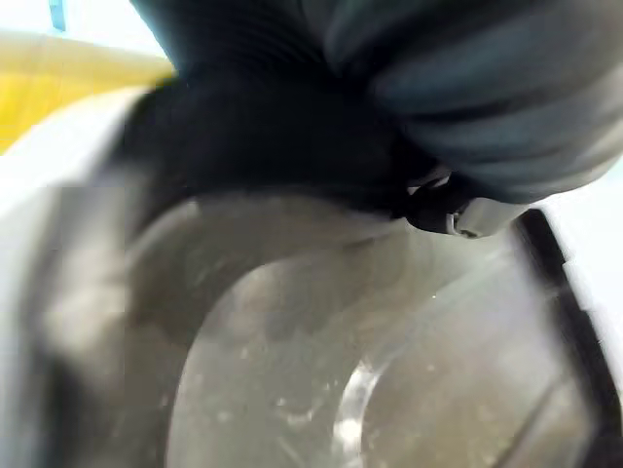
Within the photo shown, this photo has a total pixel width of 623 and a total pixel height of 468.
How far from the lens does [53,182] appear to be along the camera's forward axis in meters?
0.104

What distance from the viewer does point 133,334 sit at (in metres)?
0.112

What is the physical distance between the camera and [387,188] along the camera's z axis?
118mm

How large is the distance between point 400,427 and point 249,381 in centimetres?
7.7

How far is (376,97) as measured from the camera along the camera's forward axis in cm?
7.5

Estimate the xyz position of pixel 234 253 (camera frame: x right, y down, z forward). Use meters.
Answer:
(-0.036, 0.001, 0.131)

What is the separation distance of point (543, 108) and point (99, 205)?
133 mm

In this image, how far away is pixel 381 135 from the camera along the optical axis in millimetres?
98

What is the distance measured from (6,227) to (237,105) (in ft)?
0.270

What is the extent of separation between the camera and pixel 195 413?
115 millimetres

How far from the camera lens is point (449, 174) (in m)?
0.111

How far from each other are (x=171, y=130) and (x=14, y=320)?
74mm

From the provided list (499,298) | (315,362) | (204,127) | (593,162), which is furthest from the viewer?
(499,298)

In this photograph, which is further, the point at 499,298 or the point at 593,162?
the point at 499,298

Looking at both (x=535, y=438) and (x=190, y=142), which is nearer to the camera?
(x=190, y=142)

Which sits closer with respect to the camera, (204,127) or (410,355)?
(204,127)

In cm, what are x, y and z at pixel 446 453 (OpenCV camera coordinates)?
(6.4, 10.2, 15.4)

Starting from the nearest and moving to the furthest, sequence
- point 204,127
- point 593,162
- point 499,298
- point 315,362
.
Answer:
point 593,162 → point 204,127 → point 315,362 → point 499,298

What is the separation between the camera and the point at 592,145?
2.50 inches

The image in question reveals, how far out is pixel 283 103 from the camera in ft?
0.302

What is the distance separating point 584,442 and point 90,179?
28.8cm

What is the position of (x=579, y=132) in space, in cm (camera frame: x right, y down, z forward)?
(5.1, -2.3, 5.9)

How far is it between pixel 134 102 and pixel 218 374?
0.103 m
